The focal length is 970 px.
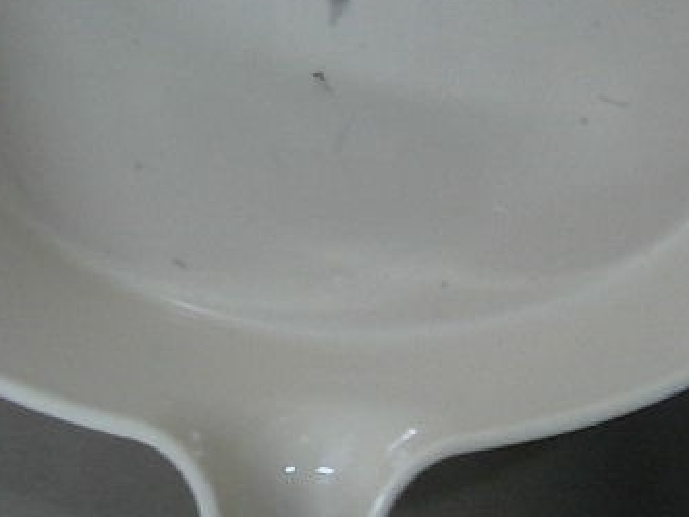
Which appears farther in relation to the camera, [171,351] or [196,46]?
[196,46]

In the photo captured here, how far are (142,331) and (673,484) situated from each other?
0.401ft

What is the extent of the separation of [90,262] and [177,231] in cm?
2.0

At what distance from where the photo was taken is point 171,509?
221 mm

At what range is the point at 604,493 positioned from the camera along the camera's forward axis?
213 mm

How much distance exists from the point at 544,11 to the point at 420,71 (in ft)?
0.097

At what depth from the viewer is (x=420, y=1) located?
21.5 centimetres

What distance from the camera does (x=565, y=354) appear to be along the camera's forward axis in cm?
19.6

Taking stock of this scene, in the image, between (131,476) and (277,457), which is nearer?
(277,457)

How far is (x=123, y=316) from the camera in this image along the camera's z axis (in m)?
0.207

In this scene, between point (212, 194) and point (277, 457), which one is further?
point (212, 194)

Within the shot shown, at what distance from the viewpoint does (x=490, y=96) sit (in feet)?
0.703

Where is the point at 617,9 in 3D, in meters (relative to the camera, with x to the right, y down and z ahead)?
(0.059, -0.054, 0.212)

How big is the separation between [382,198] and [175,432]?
0.079 meters

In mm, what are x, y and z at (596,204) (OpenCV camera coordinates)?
(56, -12, 213)

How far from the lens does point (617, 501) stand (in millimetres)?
213

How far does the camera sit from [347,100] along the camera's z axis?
21.6 cm

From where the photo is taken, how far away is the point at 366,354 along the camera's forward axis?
0.684 feet

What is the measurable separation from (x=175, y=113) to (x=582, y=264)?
96 mm

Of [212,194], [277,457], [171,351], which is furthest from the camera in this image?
[212,194]

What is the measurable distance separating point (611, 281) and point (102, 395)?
0.364ft

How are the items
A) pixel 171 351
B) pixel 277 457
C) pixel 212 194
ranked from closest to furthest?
1. pixel 277 457
2. pixel 171 351
3. pixel 212 194

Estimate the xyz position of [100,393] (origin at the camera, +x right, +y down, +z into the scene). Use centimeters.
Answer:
(-4.3, 2.4, 16.9)
